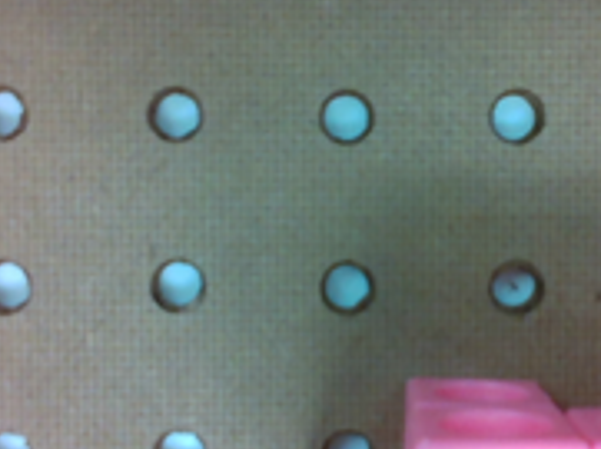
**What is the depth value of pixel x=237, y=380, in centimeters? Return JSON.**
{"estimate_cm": 15.3}

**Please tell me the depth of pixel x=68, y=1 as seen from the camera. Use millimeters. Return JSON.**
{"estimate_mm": 153}

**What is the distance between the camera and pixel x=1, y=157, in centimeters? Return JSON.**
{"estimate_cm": 15.4}

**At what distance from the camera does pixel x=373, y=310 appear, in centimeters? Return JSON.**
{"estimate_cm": 15.1}

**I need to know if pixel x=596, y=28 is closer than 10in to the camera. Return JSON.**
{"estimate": true}

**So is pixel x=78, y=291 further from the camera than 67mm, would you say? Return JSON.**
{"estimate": true}

